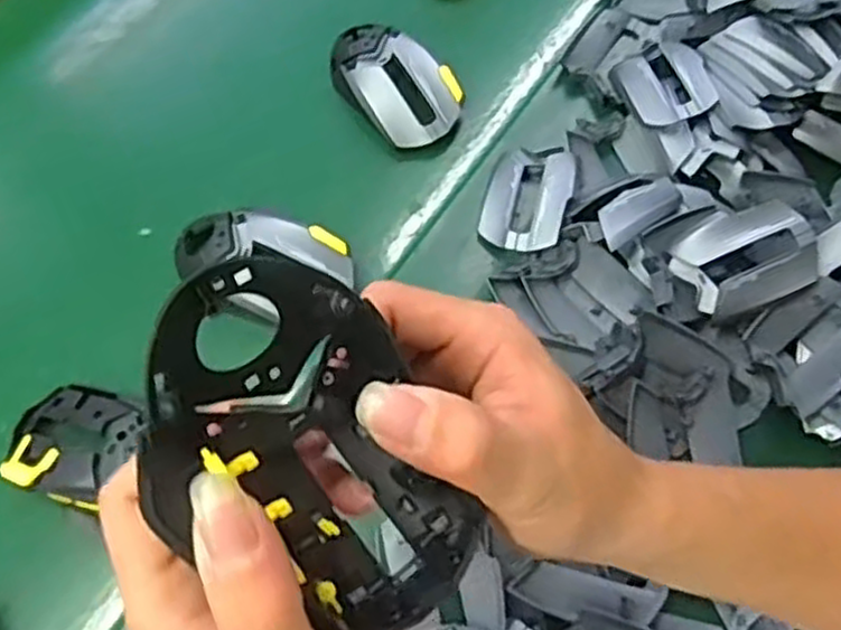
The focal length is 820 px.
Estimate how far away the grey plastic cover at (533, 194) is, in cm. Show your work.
Opposite edges: (521, 149), (521, 253)
Physical size ≈ 6.7 cm
Apparent size = 253 - 149 = 104 px
Distance = focal length · physical size / apparent size = 820 · 6.7 / 104 = 52.8 cm
